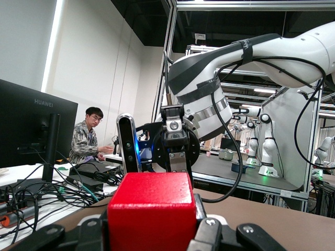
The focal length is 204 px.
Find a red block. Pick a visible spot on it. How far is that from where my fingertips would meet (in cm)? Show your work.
Where the fingertips would meet: at (156, 204), depth ≈ 16.4 cm
Red block: at (152, 211), depth ≈ 10.7 cm
Forward = object depth - fingertip depth = 10.7 - 16.4 = -5.7 cm
Right of the fingertips ≈ 0.2 cm
Down from the fingertips ≈ -1.8 cm
Total distance = sqrt(forward^2 + right^2 + down^2) = sqrt((-5.7)^2 + 0.2^2 + (-1.8)^2) = 6.0 cm
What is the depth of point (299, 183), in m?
1.880
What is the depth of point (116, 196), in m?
0.119
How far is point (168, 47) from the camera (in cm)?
139.5
